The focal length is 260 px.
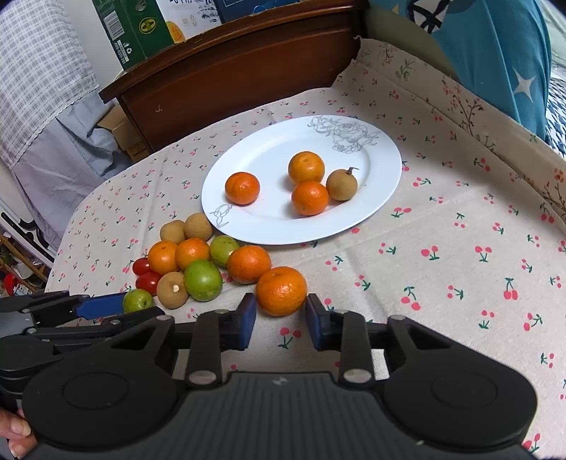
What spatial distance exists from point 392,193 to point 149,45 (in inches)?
16.90

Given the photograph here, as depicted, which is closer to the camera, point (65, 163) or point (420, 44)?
point (420, 44)

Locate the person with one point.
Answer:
[16, 430]

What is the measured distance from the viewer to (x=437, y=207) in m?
0.187

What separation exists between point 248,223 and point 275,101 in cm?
28.2

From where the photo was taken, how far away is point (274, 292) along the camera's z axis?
0.144 metres

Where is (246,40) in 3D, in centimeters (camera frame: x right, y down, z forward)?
(-5.4, -31.5, 33.3)

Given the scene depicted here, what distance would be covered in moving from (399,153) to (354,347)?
21.2 centimetres

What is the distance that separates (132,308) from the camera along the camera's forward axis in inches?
7.31

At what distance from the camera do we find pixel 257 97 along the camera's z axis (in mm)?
416

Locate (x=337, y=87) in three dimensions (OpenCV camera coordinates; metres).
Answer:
(0.095, -0.247, 0.378)

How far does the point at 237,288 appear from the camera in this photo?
0.196 meters

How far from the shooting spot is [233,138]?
362mm

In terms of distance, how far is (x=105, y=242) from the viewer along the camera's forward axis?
30.1 cm

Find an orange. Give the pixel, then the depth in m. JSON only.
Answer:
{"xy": [281, 291], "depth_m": 0.143}

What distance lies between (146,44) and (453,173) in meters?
0.474

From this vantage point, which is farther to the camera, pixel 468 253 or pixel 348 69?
pixel 348 69

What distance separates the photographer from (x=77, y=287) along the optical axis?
26.1 centimetres

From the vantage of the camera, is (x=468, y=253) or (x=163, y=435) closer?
(x=163, y=435)
